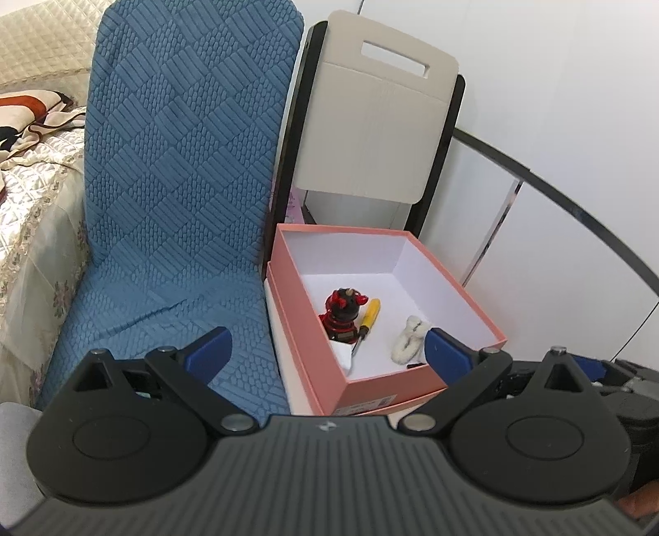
Prompt: farther from camera: the spot at pixel (374, 65) or the spot at pixel (486, 91)?
A. the spot at pixel (374, 65)
B. the spot at pixel (486, 91)
Response: B

Prompt: Give me the range from the camera to the spot at pixel (393, 55).
A. 53 cm
B. 26 cm
C. 13 cm
Response: A

Prompt: Of the spot at pixel (226, 318) and the spot at pixel (276, 62), which lies nearer to the camera?
A. the spot at pixel (226, 318)
B. the spot at pixel (276, 62)
Response: B

Prompt: Could you work out the distance between the spot at pixel (562, 122) and the spot at pixel (393, 55)?
A. 11 cm
B. 24 cm
C. 37 cm
D. 16 cm
Response: C

Prompt: Tell me how far into the scene the spot at pixel (421, 355) sits, measured from the camera.
A. 29 cm
B. 54 cm
Response: B

